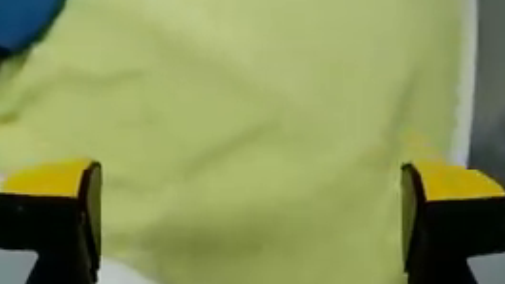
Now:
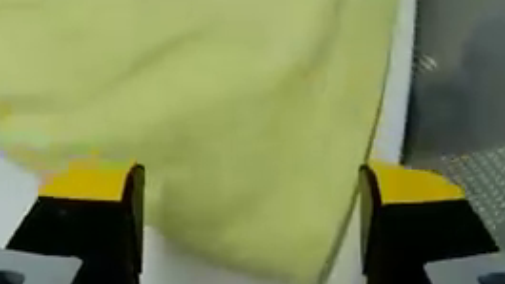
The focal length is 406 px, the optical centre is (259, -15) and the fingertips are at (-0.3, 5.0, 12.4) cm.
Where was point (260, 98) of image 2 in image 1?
[324, 192]
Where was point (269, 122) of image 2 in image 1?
[331, 216]
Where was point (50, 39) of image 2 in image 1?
[115, 117]
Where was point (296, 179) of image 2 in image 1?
[353, 270]
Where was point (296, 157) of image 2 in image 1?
[354, 249]
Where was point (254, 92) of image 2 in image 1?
[318, 187]
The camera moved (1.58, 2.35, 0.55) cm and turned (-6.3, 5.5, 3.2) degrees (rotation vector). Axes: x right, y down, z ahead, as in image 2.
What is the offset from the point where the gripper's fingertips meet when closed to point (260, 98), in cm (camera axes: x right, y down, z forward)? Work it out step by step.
In image 1: (324, 192)
Lens distortion: too large to triangulate
Depth by eye ≈ 15.7 cm
Right of the camera = (x - centre x) · depth / focal length = (260 - 259) · 15.7 / 406 = 0.0 cm
Down from the camera = (y - centre y) · depth / focal length = (98 - (-15)) · 15.7 / 406 = 4.4 cm
From the fingertips = (right, down, depth) - fingertips = (0.0, 4.4, 15.7) - (-0.3, 5.0, 12.4) = (0.3, -0.6, 3.3) cm
If I closed now, would that point be between the fingertips? no
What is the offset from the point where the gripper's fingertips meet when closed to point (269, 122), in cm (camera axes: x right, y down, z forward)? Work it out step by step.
In image 1: (331, 216)
Lens distortion: too large to triangulate
Depth by eye ≈ 15.0 cm
Right of the camera ≈ 0.4 cm
Down from the camera ≈ 5.3 cm
From the fingertips = (right, down, depth) - fingertips = (0.4, 5.3, 15.0) - (-0.3, 5.0, 12.4) = (0.7, 0.3, 2.6) cm
If I closed now, would that point be between the fingertips? no
